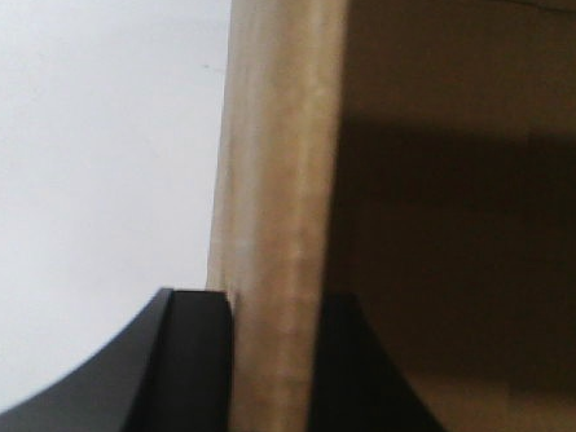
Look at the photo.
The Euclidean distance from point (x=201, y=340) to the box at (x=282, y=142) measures 3.6cm.
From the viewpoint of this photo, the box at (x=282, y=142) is 8.4cm away.
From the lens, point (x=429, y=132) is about 34.5cm away.
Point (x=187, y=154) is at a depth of 40.1cm.
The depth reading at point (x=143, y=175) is 39.6cm.
